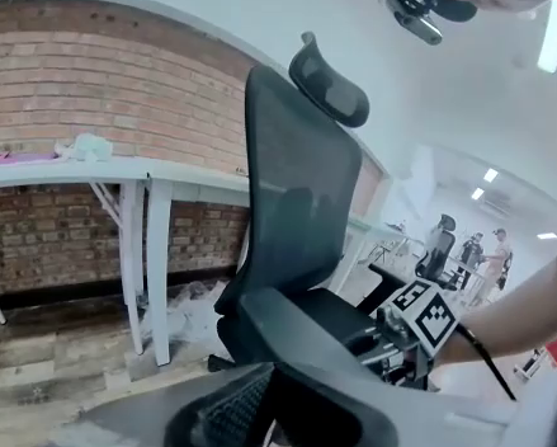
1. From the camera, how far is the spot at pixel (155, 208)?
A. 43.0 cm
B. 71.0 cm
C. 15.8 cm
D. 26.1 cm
A. 43.0 cm
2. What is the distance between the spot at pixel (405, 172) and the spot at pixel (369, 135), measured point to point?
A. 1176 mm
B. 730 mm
A. 1176 mm
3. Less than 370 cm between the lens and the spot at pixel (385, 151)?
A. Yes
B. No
A. Yes
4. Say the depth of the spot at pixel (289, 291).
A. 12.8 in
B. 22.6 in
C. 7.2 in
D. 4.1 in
B. 22.6 in
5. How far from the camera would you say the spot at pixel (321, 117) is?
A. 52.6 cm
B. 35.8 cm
A. 52.6 cm
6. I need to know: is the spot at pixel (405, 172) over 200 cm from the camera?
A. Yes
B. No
A. Yes
